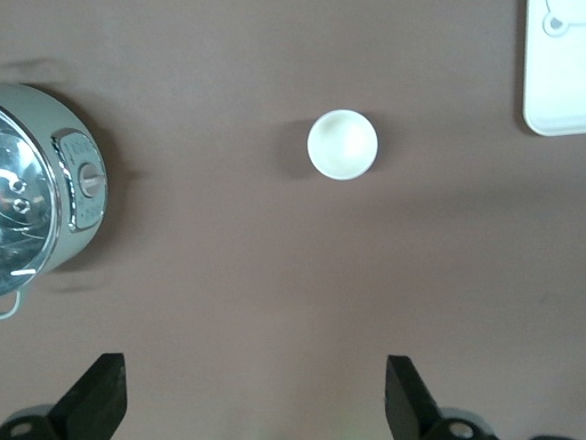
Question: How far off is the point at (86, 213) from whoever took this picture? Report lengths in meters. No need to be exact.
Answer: 0.53 meters

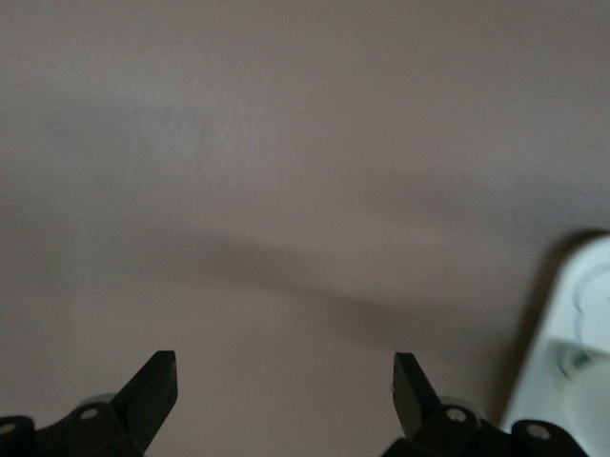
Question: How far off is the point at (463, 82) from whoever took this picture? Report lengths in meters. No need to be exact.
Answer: 0.23 meters

